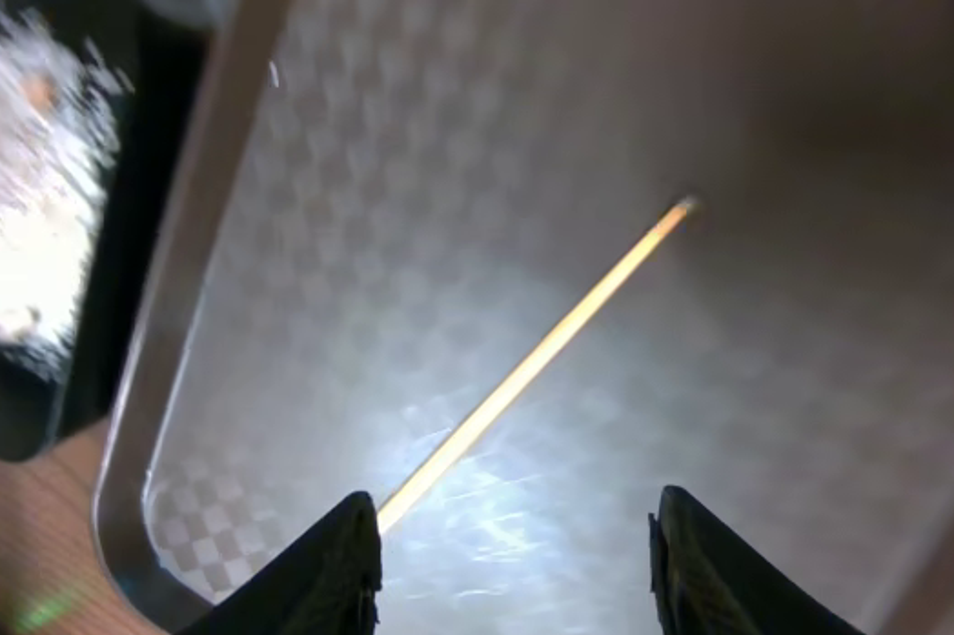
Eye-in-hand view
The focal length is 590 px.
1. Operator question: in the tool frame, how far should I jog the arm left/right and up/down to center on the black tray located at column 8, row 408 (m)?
Aligning the claw with the black tray located at column 8, row 408 in the gripper's own frame takes 0.213 m to the left and 0.065 m down.
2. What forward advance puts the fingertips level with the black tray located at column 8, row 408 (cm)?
The black tray located at column 8, row 408 is 13.9 cm ahead.
